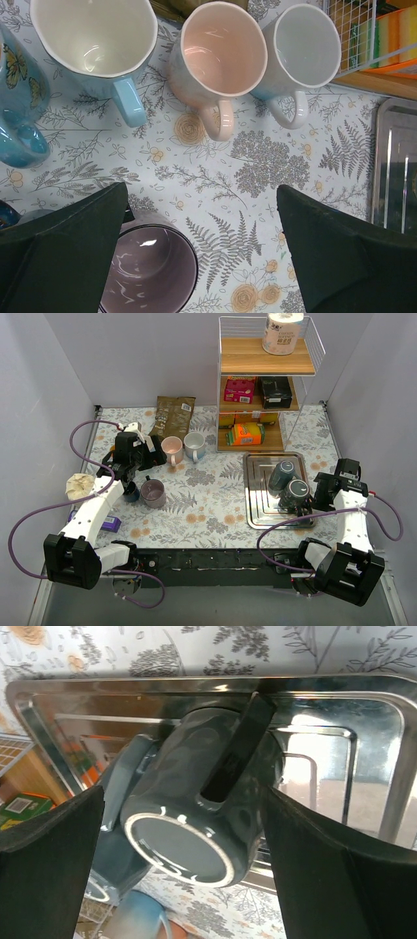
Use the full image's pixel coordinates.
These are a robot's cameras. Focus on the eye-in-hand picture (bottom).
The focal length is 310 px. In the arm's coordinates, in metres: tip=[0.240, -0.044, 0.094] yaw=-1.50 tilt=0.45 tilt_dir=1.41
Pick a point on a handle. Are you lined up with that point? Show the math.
Handle: pixel (236, 747)
Where the gripper would land: (209, 747)
Error right in the image ≈ 0.017 m
Error up in the image ≈ 0.013 m
Image right, in the arm's axes = (cos(yaw), sin(yaw)) = (cos(-1.50), sin(-1.50)) = (0.071, -0.997)
Image up, in the arm's axes = (-sin(yaw), cos(yaw)) = (0.997, 0.071)
Move = error right × image right + error up × image up = 0.017 × (0.071, -0.997) + 0.013 × (0.997, 0.071) = (0.014, -0.016) m
Goal = tip + move = (0.240, -0.044) + (0.014, -0.016) = (0.254, -0.060) m
Length of the move = √(0.014² + (-0.016)²) = 0.021 m
Lined up (within 0.02 m)? 0.021 ≥ 0.02, so no
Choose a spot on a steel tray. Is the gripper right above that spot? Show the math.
Steel tray: pixel (168, 689)
Where the gripper would land: (209, 747)
Error right in the image ≈ -0.044 m
Error up in the image ≈ 0.005 m
Image right, in the arm's axes = (cos(yaw), sin(yaw)) = (cos(-1.50), sin(-1.50)) = (0.071, -0.997)
Image up, in the arm's axes = (-sin(yaw), cos(yaw)) = (0.997, 0.071)
Move = error right × image right + error up × image up = -0.044 × (0.071, -0.997) + 0.005 × (0.997, 0.071) = (0.002, 0.044) m
Goal = tip + move = (0.240, -0.044) + (0.002, 0.044) = (0.242, 0.000) m
Length of the move = √(0.002² + 0.044²) = 0.044 m
Lined up (within 0.02 m)? 0.044 ≥ 0.02, so no
